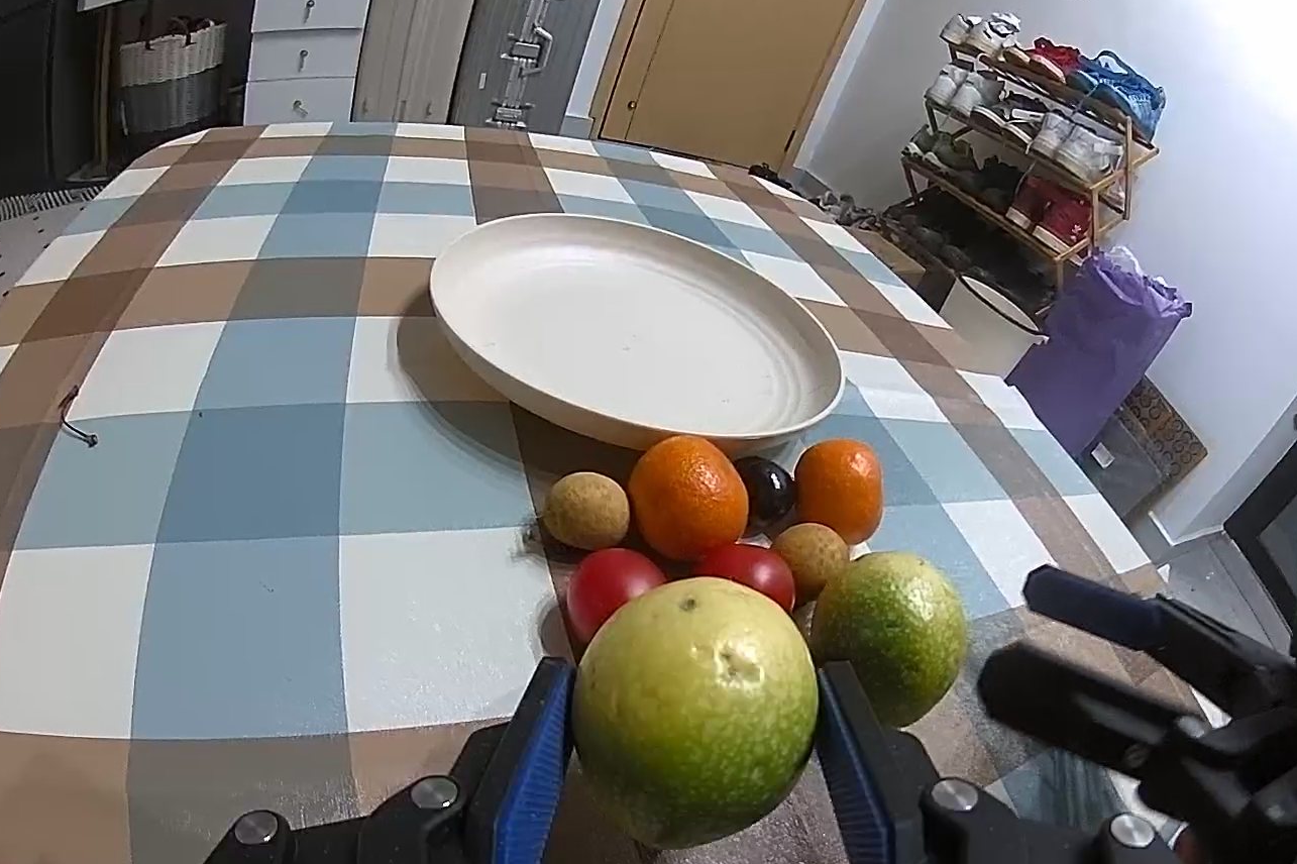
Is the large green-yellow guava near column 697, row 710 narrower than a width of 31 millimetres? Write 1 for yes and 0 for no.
0
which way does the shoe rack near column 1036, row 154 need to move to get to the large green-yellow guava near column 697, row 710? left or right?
left
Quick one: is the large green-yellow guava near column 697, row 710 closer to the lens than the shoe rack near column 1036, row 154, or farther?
closer
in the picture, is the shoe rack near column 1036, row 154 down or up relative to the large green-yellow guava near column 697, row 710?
up
